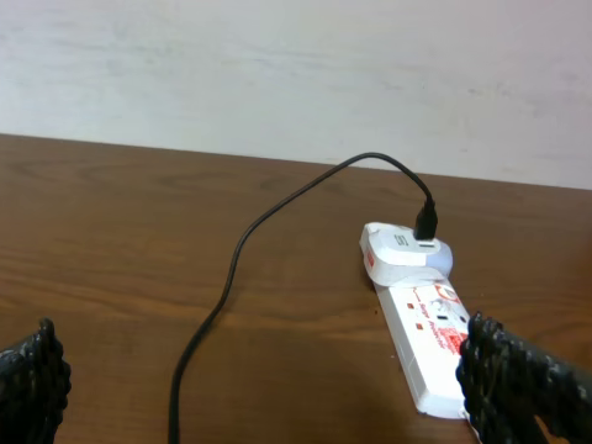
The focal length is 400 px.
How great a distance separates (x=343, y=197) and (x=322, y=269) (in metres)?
0.156

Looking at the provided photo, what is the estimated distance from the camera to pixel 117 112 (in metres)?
0.561

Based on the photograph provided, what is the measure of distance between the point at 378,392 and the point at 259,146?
1.349 feet

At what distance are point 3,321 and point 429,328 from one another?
0.327 m

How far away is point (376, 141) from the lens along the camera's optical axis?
0.613 m

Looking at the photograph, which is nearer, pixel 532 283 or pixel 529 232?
pixel 532 283

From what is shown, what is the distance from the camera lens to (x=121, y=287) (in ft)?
1.098

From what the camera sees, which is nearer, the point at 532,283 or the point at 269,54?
the point at 532,283

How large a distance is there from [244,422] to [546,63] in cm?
59.6

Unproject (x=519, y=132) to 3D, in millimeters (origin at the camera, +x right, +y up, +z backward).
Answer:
(328, 132, -621)

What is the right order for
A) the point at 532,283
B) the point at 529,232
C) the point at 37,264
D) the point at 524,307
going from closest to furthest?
the point at 37,264
the point at 524,307
the point at 532,283
the point at 529,232

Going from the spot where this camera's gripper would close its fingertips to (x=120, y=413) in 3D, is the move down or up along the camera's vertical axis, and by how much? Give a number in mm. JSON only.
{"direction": "down", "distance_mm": 86}

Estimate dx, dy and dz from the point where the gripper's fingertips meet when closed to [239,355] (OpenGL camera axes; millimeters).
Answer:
(-33, -65, -201)

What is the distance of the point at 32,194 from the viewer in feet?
1.456

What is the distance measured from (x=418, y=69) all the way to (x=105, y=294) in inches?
19.17

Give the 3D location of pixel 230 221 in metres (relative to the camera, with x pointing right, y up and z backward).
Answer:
(-0.076, 0.001, -0.448)

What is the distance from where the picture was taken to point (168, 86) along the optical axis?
548mm

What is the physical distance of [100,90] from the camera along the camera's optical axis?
0.543 metres

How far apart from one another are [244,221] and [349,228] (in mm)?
120

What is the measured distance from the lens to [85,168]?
0.514 metres

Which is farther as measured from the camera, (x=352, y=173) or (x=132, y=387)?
(x=352, y=173)

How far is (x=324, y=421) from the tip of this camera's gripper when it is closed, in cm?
19.3

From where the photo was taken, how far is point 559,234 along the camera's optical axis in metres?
0.525

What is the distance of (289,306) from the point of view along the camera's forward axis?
0.346m

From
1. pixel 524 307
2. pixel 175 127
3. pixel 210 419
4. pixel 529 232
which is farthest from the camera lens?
pixel 175 127

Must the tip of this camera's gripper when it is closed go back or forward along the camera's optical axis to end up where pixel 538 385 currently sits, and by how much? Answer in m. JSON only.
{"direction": "back", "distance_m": 0.019}

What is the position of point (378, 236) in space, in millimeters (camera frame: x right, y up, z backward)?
(71, -12, -360)
